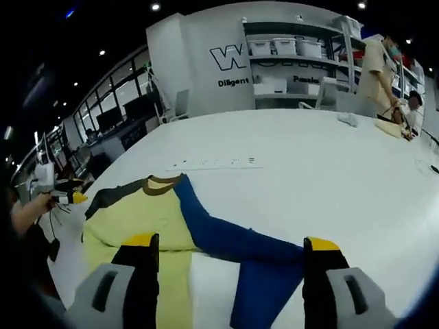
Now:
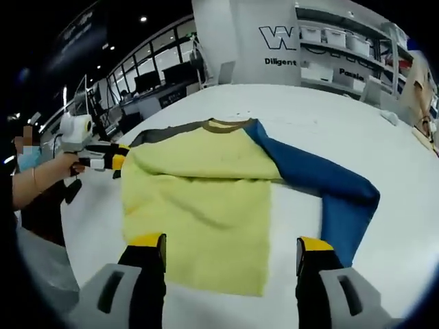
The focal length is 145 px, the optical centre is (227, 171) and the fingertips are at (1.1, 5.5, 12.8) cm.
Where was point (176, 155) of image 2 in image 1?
[122, 222]
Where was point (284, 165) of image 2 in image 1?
[198, 236]
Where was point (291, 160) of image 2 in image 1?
[205, 230]
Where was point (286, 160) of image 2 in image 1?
[201, 230]
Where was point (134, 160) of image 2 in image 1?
[90, 231]
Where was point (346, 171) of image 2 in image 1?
[264, 238]
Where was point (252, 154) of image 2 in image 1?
[177, 221]
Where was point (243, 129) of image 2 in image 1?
[173, 189]
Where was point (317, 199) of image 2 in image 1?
[236, 265]
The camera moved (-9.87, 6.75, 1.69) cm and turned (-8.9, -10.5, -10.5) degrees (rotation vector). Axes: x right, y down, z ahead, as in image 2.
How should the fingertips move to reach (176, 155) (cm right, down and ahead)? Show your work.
Same point in image 1: (122, 222)
Lens distortion: too large to triangulate
Estimated depth ≈ 28.9 cm
Right of the camera ≈ -10.6 cm
Down from the camera ≈ -3.5 cm
From the fingertips = (right, down, depth) − fingertips = (-10.6, -3.5, 28.9) − (1.1, 5.5, 12.8) = (-11.7, -9.0, 16.1) cm
Between the fingers? no
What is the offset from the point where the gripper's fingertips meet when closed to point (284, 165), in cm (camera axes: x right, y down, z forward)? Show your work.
Same point in image 1: (198, 236)
Lens distortion: too large to triangulate
Estimated depth ≈ 19.5 cm
Right of the camera ≈ 8.1 cm
Down from the camera ≈ -0.9 cm
From the fingertips = (right, down, depth) − fingertips = (8.1, -0.9, 19.5) − (1.1, 5.5, 12.8) = (7.0, -6.4, 6.7) cm
Between the fingers? no
